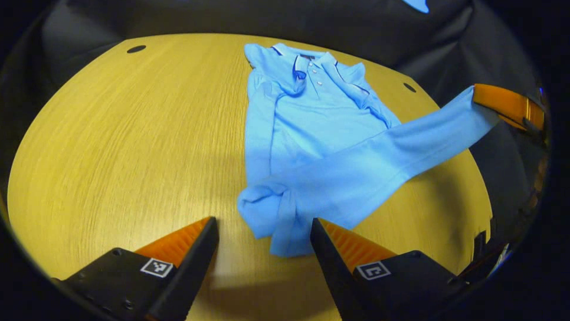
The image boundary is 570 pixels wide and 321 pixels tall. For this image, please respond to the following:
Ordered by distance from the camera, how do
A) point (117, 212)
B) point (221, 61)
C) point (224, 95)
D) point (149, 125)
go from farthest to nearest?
point (221, 61) > point (224, 95) > point (149, 125) > point (117, 212)

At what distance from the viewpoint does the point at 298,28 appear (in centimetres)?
40.7

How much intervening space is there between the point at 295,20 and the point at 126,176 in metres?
0.55

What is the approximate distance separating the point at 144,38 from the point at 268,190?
1.986 ft

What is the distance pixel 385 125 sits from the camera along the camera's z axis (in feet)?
0.94

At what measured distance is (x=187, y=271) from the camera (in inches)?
2.84

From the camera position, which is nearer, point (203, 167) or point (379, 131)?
point (203, 167)

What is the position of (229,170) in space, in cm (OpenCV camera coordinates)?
(-5.4, 1.2, 17.8)

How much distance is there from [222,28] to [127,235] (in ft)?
1.85

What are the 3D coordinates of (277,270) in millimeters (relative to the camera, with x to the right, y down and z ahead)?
(-4, 107, 136)

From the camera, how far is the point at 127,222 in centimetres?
11.8

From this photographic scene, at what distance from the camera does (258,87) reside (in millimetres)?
247

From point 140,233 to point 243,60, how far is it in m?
0.35

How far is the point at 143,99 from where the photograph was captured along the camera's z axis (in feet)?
0.65

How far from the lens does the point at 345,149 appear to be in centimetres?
22.5

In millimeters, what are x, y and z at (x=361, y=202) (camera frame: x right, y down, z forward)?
(84, 53, 191)

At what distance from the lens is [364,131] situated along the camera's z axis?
26.1cm

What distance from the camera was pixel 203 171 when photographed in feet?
0.56

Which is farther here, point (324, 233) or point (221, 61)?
point (221, 61)

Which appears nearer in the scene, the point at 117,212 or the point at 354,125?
the point at 117,212

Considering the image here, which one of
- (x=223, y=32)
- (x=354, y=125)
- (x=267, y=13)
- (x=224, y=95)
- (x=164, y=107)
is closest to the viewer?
(x=164, y=107)

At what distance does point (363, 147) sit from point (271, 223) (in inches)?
6.13

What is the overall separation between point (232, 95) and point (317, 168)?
0.524 feet
